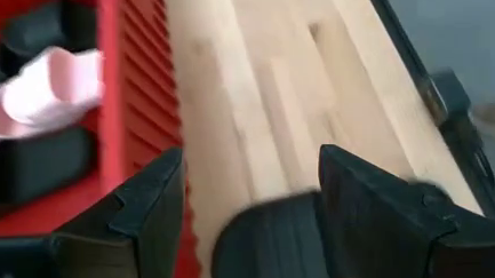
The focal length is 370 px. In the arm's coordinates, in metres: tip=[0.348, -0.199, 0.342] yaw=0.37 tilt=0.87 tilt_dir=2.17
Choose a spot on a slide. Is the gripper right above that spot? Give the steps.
Slide: at (279, 244)
Going straight down, the gripper lands at: (307, 248)
Gap right in the image ≈ -0.027 m
Gap up in the image ≈ 0.005 m
Image right, in the arm's axes = (cos(yaw), sin(yaw)) = (cos(0.37), sin(0.37)) = (0.932, 0.362)
Image up, in the arm's axes = (-sin(yaw), cos(yaw)) = (-0.362, 0.932)
Move = gap right * image right + gap up * image up = -0.027 * (0.932, 0.362) + 0.005 * (-0.362, 0.932) = (-0.027, -0.005) m
Target = tip + move = (0.348, -0.199) + (-0.027, -0.005) = (0.321, -0.204) m
Distance to move = sqrt((-0.027)^2 + (-0.005)^2) = 0.027 m
Lined up (within 0.02 m)? 0.027 >= 0.02, so no
